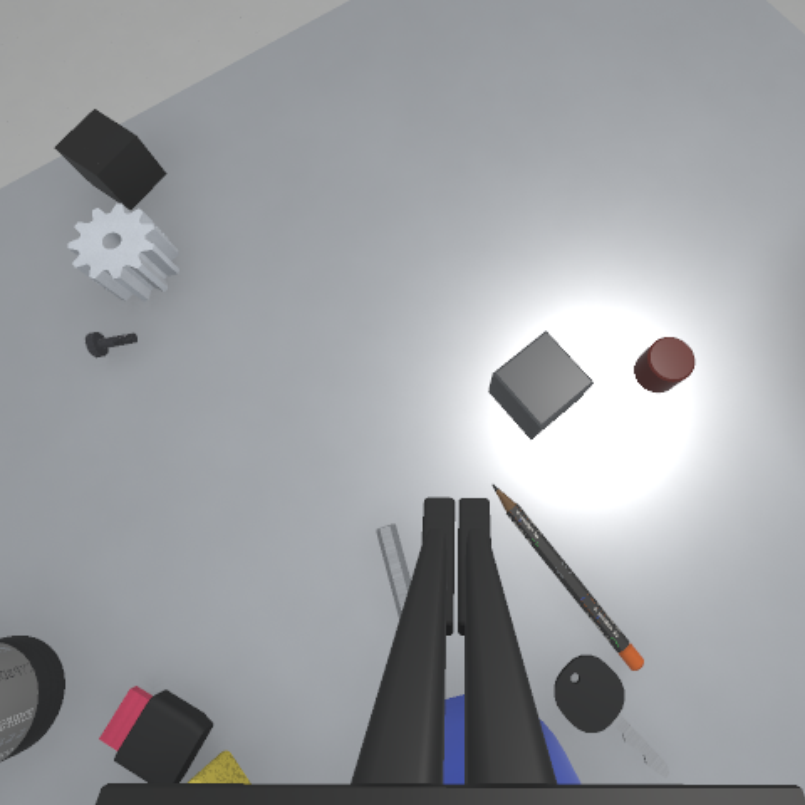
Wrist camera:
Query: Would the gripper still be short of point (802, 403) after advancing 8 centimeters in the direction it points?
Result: Yes.
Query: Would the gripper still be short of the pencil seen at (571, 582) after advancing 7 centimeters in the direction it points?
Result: No.
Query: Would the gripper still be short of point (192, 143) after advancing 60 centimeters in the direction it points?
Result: No.
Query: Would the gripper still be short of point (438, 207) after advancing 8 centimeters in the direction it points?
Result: Yes.
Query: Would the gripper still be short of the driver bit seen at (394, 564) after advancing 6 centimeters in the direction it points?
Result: No.
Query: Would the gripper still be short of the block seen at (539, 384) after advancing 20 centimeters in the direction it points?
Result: No.
